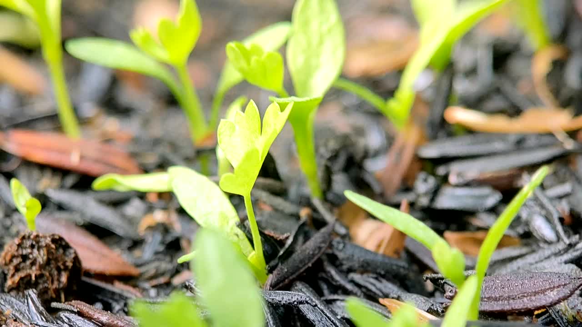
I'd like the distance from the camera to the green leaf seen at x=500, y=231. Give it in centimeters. 9.1 cm
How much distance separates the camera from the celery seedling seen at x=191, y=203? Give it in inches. 4.4 in
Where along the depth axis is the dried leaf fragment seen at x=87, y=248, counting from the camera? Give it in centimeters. 12.5 cm
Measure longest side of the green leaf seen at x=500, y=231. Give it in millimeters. 19 mm
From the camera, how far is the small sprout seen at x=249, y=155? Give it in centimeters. 9.6 cm
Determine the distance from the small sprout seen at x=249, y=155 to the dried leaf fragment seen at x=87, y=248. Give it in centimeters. 4.1 cm
